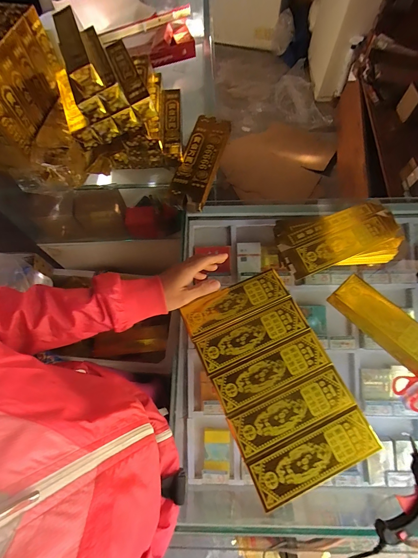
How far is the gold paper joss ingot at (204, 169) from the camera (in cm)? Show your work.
Opposite edges: (216, 117), (183, 205)
Real size: about 23.1 cm
Size in the image = sqrt((216 - 183)^2 + (205 - 117)^2) = 94 px
Focal length: about 270 px
Depth = focal length * real size / size in the image = 270 * 23.1 / 94 = 66.4 cm
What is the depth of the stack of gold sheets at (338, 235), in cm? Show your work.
Opposite edges: (280, 254), (400, 227)
Real size: about 25.4 cm
Size in the image = sqrt((400 - 280)^2 + (254 - 227)^2) = 123 px
Depth = focal length * real size / size in the image = 270 * 25.4 / 123 = 55.8 cm
